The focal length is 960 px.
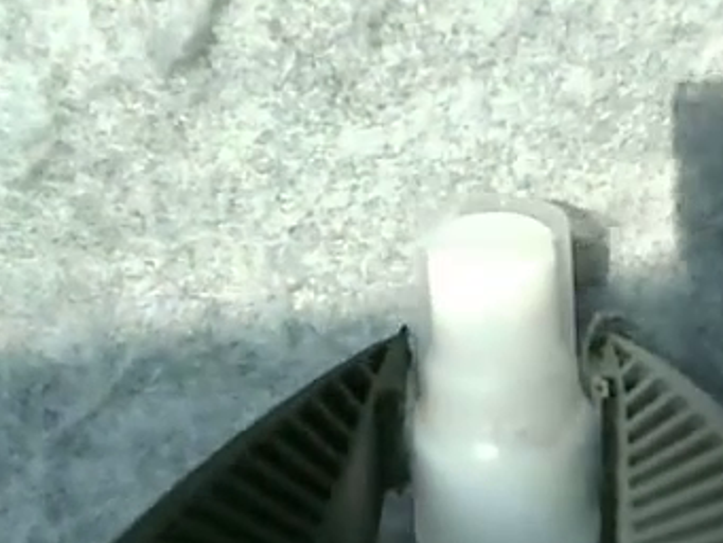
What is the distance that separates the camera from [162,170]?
127 mm

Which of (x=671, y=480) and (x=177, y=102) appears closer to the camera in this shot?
(x=671, y=480)

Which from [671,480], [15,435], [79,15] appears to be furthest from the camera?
[15,435]

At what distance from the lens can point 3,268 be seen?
0.446ft

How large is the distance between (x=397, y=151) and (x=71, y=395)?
6.0 cm

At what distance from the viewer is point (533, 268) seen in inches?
4.03

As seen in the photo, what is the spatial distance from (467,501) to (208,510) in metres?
0.030

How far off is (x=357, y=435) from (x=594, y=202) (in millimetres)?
41

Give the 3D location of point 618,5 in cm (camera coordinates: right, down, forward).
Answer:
(3.0, -3.1, 10.9)

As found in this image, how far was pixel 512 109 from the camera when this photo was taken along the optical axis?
0.381 ft

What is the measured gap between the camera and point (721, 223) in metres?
0.117

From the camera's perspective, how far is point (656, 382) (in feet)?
0.367

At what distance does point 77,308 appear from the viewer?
0.448 ft

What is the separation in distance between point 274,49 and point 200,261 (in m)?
0.031

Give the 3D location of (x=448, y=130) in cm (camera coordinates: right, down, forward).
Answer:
(1.1, -1.8, 11.8)

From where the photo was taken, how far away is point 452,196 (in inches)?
4.79

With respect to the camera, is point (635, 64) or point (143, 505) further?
point (143, 505)

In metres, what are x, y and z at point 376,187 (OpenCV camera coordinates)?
(0.002, -0.011, 0.123)

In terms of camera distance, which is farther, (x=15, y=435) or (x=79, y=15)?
(x=15, y=435)

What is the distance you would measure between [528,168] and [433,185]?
1.2cm

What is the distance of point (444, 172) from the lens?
12.1cm

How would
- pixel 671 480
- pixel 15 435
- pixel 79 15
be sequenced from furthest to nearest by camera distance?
pixel 15 435, pixel 79 15, pixel 671 480

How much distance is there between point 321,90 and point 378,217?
0.018m
